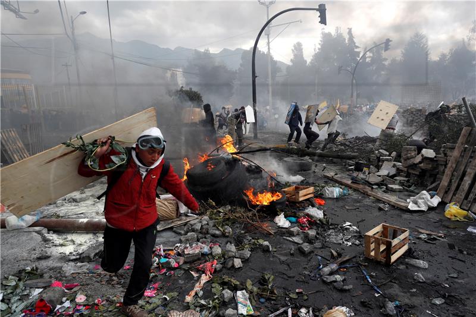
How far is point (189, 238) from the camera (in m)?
4.664
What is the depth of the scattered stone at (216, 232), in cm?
487.1
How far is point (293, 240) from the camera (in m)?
4.648
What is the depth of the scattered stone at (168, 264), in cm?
392.0
